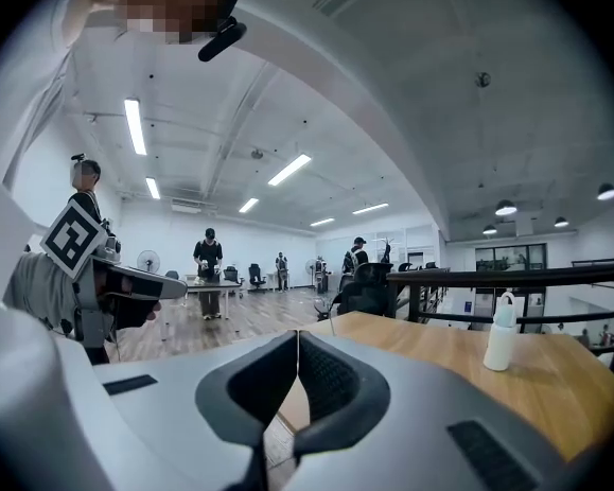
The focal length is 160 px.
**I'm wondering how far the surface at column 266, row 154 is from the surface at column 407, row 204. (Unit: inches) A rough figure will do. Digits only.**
182

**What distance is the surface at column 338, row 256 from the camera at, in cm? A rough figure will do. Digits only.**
590

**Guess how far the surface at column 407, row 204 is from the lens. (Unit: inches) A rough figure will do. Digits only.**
191

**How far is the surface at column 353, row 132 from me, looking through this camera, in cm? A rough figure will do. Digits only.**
278

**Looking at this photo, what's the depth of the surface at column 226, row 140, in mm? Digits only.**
2578

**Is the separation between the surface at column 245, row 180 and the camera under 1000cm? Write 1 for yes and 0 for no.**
1

